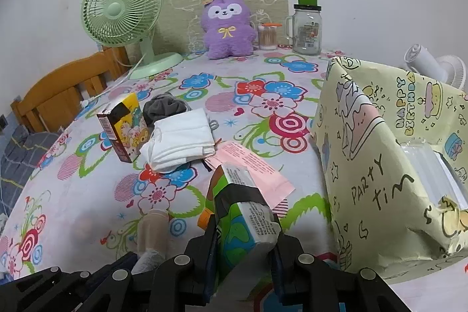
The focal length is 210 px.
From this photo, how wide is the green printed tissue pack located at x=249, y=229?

Around 3.1 centimetres

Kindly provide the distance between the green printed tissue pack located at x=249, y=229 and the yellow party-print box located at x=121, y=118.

Around 19.4 centimetres

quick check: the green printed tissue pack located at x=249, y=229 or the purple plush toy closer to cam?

The green printed tissue pack

